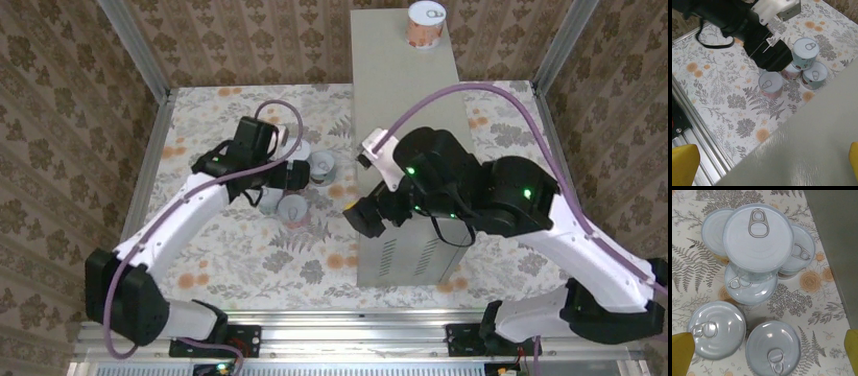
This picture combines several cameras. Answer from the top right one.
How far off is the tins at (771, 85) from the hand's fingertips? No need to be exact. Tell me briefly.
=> The gap is 37cm.
